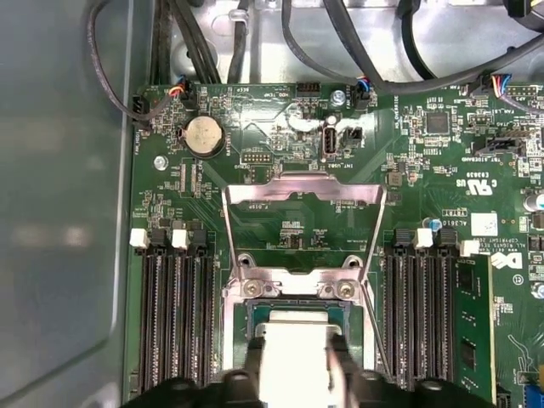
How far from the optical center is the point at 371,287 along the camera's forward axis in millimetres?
168

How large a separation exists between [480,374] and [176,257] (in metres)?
0.147

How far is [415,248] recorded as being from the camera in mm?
159

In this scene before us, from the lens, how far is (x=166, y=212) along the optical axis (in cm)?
17.9

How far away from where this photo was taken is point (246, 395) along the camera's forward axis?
9.5 centimetres

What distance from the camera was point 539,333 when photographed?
0.539 feet

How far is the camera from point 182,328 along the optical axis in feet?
0.562

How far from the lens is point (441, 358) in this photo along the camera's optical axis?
0.538ft

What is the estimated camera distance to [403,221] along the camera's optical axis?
0.172 m

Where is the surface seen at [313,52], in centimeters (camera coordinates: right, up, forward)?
(2.5, 9.2, 19.6)

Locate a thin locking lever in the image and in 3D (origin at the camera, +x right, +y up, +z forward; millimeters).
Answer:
[375,327], at (51, -58, 163)

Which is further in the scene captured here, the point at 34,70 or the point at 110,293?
the point at 110,293

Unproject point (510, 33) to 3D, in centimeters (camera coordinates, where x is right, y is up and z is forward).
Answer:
(13.7, 10.0, 19.0)

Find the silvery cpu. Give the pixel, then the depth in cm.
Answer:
(294,348), 15.1 cm

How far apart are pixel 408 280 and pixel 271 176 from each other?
0.283 ft

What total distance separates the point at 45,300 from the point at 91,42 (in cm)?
10.7

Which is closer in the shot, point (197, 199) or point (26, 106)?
point (26, 106)

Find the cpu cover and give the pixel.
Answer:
[301,189]

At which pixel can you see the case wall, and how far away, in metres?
(59, 195), 0.129 metres

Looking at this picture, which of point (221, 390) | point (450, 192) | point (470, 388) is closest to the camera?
point (221, 390)

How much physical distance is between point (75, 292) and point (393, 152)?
0.162m
